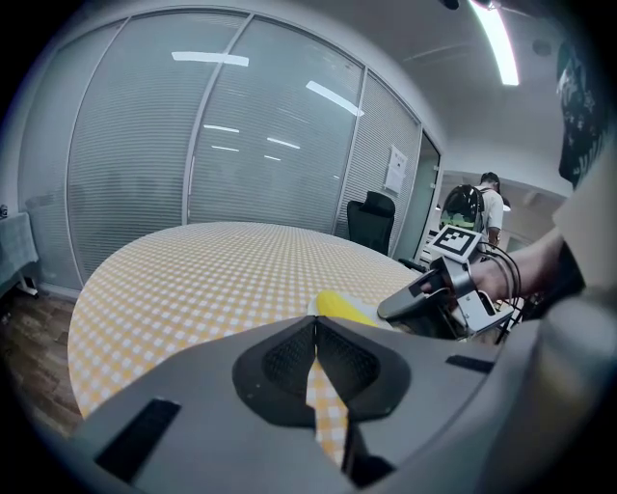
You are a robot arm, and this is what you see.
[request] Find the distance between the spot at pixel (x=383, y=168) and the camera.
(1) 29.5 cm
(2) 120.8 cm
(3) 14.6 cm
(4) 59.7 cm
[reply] (2)
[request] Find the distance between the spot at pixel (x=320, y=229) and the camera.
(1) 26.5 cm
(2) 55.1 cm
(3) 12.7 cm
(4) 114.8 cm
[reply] (4)
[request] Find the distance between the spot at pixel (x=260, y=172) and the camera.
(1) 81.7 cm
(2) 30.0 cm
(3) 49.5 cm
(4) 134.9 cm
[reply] (1)
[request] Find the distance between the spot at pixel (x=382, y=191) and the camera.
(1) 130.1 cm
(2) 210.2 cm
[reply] (1)
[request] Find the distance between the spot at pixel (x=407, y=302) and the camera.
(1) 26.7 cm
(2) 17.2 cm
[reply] (2)
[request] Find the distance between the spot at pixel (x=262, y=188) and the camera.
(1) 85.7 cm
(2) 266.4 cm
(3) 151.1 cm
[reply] (1)
